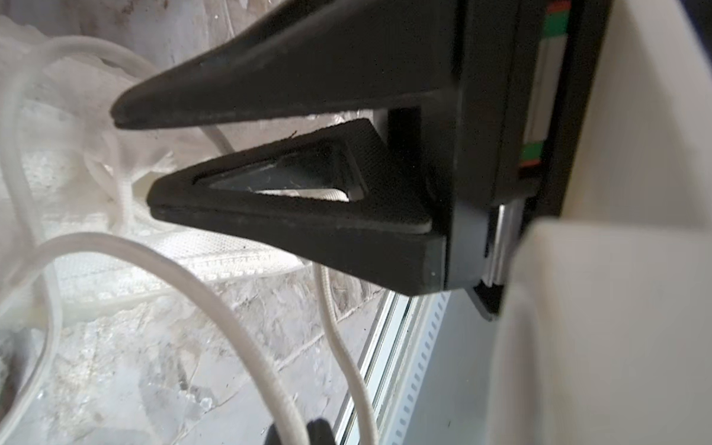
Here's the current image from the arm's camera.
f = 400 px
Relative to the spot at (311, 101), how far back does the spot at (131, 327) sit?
3.6 inches

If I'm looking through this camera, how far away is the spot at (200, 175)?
4.3 inches

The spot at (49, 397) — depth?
5.6 inches

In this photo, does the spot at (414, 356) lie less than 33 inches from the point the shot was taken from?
Yes

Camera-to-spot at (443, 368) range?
19.4 inches

